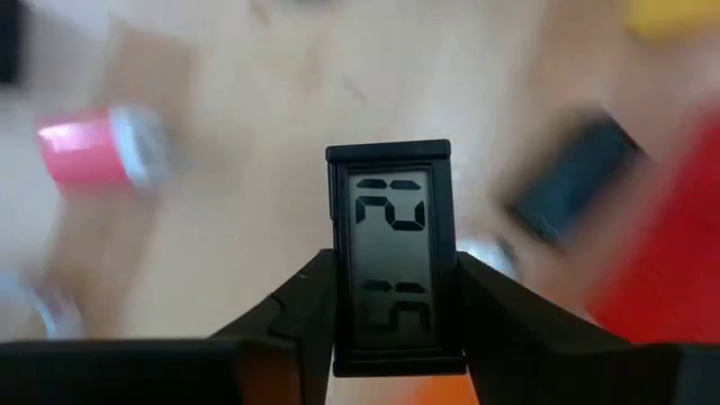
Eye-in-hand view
I need the length of the small black digital clock.
=> 5.8 centimetres.
What gripper opening do I need for the small black digital clock?
=> 3.1 centimetres.
